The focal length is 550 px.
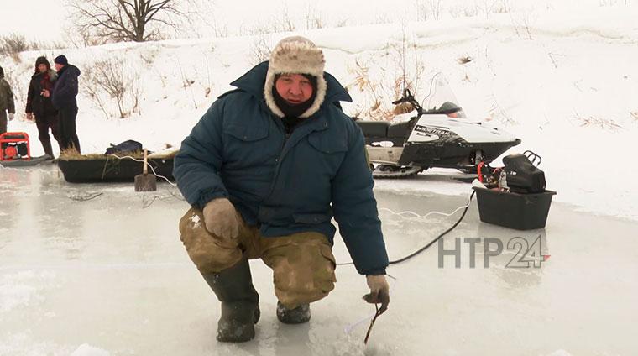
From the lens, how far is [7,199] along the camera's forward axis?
3.87m

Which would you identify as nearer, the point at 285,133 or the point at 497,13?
the point at 285,133

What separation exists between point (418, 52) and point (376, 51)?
0.89 metres

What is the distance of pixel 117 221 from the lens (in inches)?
125

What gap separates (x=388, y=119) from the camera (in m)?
8.23

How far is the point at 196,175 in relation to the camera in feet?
4.91

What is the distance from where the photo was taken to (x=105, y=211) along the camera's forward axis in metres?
3.45

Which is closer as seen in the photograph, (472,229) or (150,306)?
(150,306)

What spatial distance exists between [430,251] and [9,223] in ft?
7.60

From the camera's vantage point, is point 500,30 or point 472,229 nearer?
point 472,229

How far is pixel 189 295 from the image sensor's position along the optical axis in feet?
6.45

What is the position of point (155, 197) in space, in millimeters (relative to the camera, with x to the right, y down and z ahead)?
(-1159, 140, 3926)

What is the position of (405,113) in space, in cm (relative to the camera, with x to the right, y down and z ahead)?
(121, -90, 773)

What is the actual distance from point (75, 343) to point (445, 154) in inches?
129

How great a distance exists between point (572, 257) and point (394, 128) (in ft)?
8.13

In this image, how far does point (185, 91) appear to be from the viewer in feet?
37.7

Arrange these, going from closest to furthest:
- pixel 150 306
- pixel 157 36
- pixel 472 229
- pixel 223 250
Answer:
pixel 223 250
pixel 150 306
pixel 472 229
pixel 157 36

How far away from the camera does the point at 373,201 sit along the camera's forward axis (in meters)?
1.61

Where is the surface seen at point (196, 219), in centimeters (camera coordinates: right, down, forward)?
(-34, 11, 153)

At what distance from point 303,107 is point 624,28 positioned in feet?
27.7

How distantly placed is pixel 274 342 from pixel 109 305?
2.12 ft

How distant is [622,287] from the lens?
2.06m

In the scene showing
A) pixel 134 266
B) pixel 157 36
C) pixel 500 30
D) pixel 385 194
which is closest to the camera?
pixel 134 266
